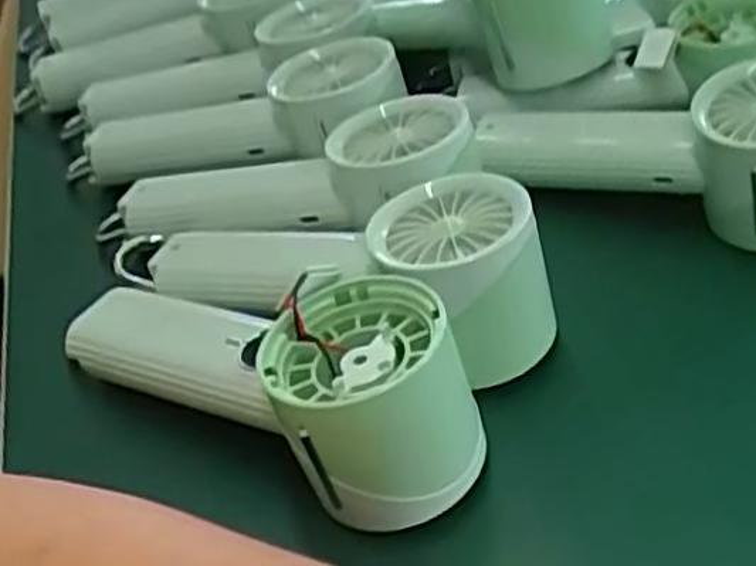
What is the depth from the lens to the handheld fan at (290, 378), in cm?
34.0
